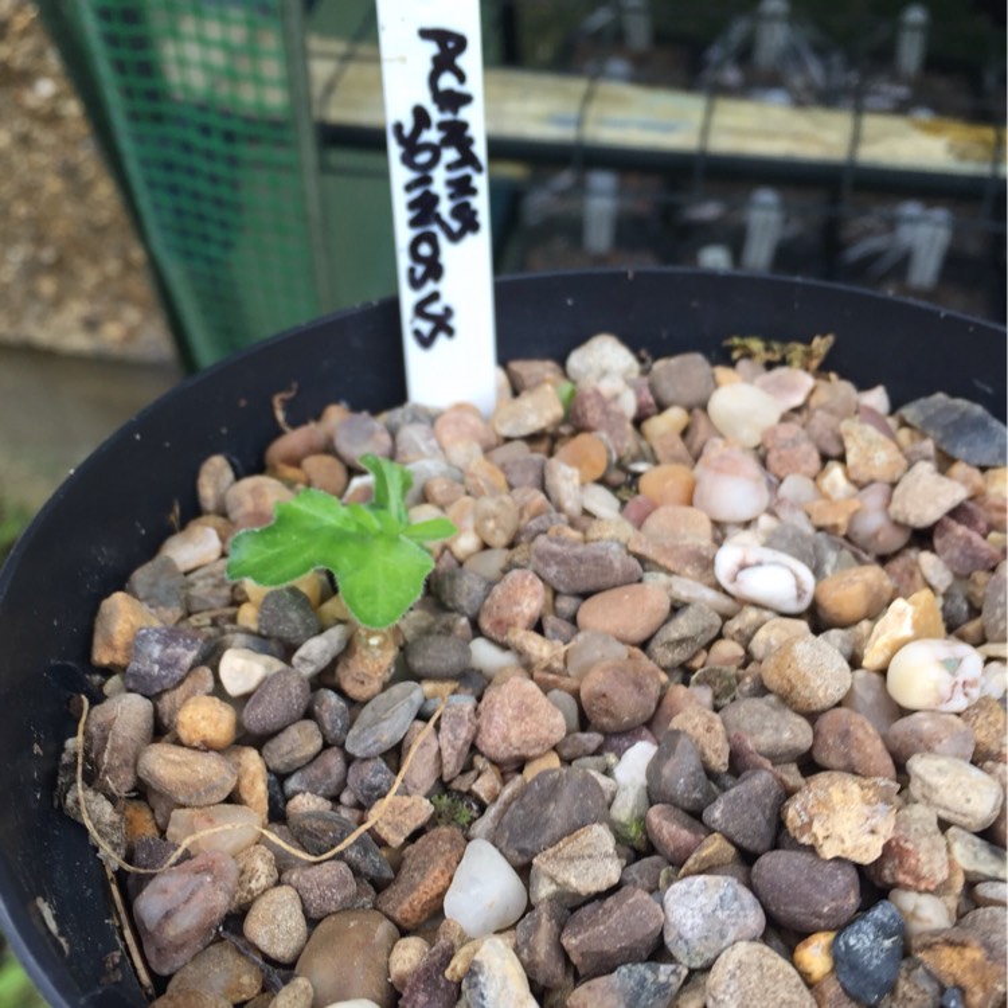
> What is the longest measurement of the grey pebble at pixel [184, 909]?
Roughly 18 mm.
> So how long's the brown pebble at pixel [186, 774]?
Probably 14 mm.
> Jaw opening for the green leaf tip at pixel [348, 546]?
Looks like 34 mm.
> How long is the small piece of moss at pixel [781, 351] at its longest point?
Around 19 mm long.
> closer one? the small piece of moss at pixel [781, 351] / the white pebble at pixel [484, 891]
The nearer one is the white pebble.
